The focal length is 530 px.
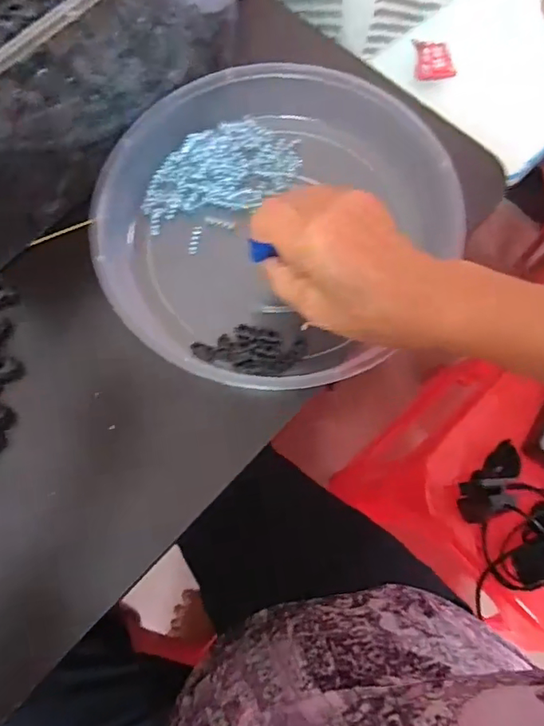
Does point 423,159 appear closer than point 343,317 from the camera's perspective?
No

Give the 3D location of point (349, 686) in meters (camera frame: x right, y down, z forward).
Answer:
(0.047, 0.197, 0.321)

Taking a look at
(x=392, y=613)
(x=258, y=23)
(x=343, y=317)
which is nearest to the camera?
(x=343, y=317)

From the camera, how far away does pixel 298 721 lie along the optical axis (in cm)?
30.0

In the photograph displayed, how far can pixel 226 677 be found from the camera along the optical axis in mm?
365

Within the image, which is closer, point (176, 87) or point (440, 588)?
point (176, 87)

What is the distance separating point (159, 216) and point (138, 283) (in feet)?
0.185

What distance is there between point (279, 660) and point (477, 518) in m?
0.320

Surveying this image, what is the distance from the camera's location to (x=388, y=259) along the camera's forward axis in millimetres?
269

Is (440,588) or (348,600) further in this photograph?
(440,588)

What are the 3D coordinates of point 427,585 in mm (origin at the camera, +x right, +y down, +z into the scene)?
(140, 201, 477)

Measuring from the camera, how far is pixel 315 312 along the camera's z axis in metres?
0.285

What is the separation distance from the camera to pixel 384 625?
0.368 metres

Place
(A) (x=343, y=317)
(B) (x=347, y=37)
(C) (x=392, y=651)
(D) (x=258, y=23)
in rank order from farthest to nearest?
(B) (x=347, y=37)
(D) (x=258, y=23)
(C) (x=392, y=651)
(A) (x=343, y=317)

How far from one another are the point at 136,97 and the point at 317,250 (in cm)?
20.2

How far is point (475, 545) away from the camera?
585mm

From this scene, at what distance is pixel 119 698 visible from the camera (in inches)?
19.60

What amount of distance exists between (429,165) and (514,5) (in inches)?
16.07

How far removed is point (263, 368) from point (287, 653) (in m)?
0.191

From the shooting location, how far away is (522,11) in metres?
0.603

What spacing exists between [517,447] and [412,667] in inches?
13.06

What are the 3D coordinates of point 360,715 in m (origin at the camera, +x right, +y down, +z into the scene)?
(0.047, 0.187, 0.281)

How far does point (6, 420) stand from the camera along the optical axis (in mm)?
335
